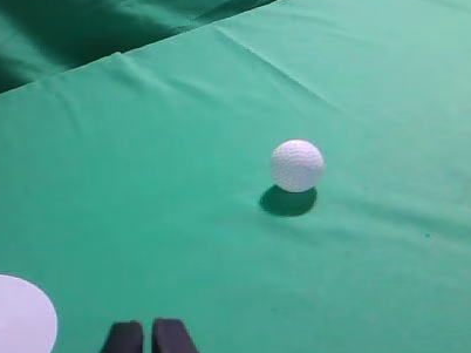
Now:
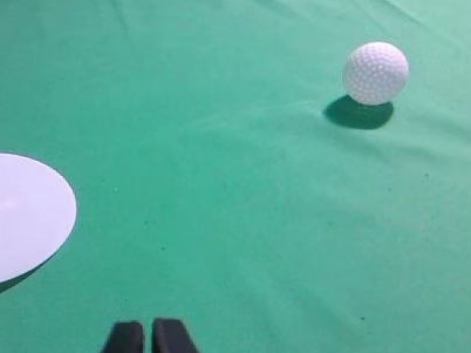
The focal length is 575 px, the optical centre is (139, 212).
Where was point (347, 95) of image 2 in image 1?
[276, 185]
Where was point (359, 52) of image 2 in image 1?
[279, 150]
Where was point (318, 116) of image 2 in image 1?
[254, 207]
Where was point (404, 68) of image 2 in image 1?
[319, 161]
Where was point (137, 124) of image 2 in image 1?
[101, 230]
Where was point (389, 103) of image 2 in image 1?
[312, 189]
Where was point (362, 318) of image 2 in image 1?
out of view
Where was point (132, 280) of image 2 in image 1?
out of view
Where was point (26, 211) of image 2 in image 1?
[13, 328]
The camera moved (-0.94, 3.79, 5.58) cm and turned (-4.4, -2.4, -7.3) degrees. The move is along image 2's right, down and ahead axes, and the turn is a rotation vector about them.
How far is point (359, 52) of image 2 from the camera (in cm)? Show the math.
In image 1: (279, 150)
Lens distortion: small
Corrected for the turn = (279, 150) rotated by (4.4, 2.4, 7.3) degrees = (316, 124)
Disparity in y = 124 - 52 = 72 px
Pixels from centre = 124 - 212 = -88 px
Depth = (focal length · move down - pixels from centre · move ahead) / disparity = (575 · 3.79 - (-88) · 5.58) / 72 = (2179.25 - (-491.04)) / 72 = 2670.29 / 72 = 37.1 cm
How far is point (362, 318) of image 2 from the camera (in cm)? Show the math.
In image 1: out of view, so can't triangulate
Depth by eye ≈ 26.3 cm
